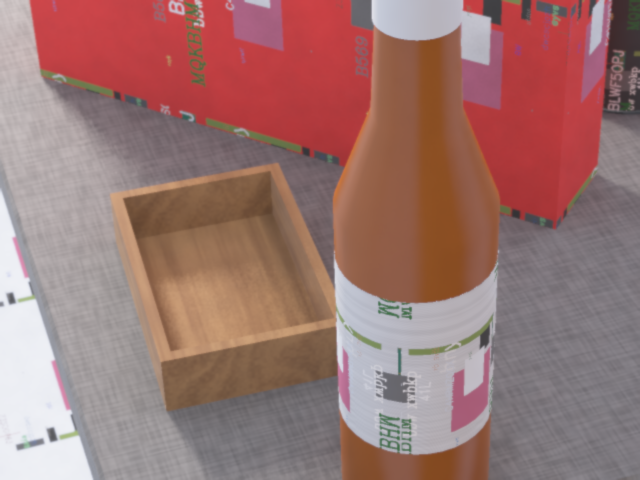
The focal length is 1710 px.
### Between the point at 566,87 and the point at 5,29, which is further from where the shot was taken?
point at 5,29

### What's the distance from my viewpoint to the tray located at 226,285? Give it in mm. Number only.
793

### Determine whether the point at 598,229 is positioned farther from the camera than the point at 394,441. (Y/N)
Y

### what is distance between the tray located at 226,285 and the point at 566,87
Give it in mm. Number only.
180

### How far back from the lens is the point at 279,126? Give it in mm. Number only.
875

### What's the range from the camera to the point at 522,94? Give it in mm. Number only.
786

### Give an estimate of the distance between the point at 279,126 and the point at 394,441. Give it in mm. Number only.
268

